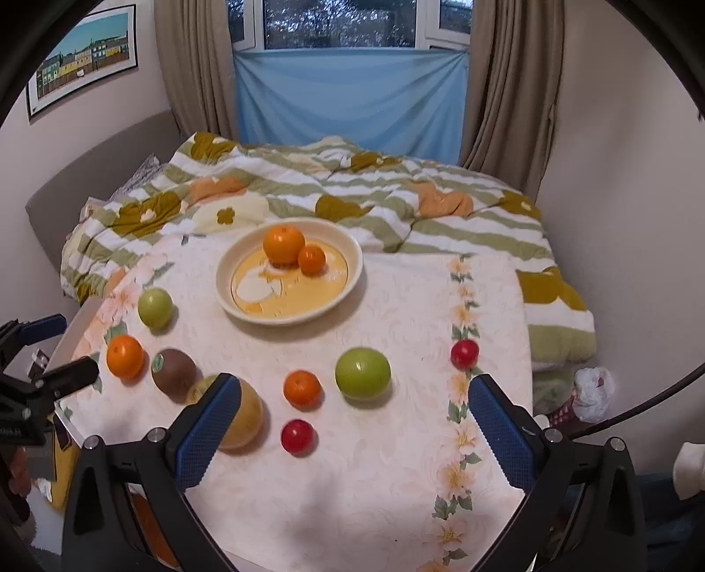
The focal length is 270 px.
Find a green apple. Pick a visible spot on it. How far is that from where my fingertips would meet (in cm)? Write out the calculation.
Where the fingertips would meet: pixel (355, 375), depth ≈ 12.9 cm
Green apple: pixel (363, 372), depth ≈ 23.0 cm
Ahead = object depth − fingertip depth = 23.0 − 12.9 = 10.1 cm
Right of the fingertips ≈ 0.8 cm
Down from the fingertips ≈ 2.6 cm
Straight-line distance = √(ahead² + right² + down²) = √(10.1² + 0.8² + 2.6²) = 10.5 cm
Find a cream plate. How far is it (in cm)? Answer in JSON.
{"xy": [317, 231], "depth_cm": 40.5}
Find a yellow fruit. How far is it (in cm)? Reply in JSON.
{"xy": [246, 426], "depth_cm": 19.7}
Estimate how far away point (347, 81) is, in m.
1.101
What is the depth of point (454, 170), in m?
1.082
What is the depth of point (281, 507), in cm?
18.3
